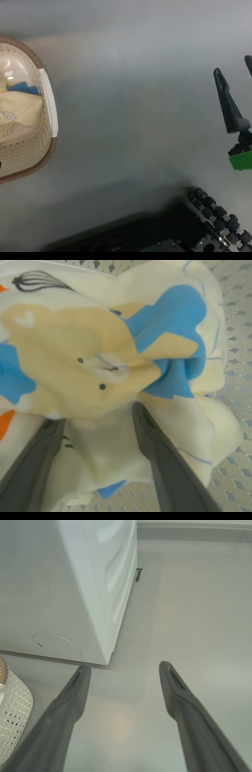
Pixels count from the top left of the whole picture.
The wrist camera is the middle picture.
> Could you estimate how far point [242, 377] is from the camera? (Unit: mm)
204
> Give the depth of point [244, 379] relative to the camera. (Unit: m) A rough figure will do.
0.21
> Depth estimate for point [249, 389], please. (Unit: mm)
211
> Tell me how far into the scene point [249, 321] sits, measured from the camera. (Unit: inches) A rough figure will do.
7
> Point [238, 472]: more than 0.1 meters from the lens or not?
yes
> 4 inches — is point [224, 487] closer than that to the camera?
no
